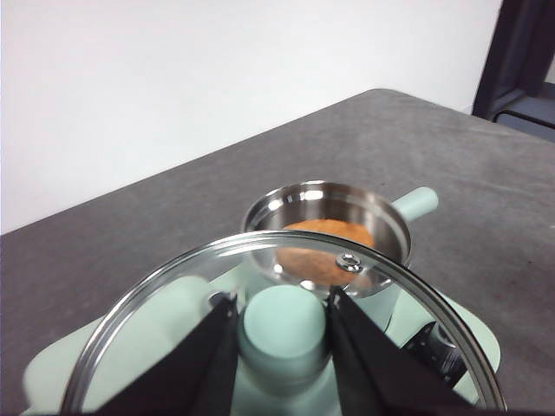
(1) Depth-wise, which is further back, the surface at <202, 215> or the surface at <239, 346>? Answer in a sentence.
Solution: The surface at <202, 215> is further.
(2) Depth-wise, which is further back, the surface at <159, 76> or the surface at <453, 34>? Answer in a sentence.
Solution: The surface at <453, 34> is further.
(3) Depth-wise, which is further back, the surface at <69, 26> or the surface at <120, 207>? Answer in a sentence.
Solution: The surface at <120, 207> is further.
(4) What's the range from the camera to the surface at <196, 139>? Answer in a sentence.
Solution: The depth is 73.0 cm.
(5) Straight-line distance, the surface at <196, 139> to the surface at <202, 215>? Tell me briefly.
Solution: Looks like 18.8 cm.
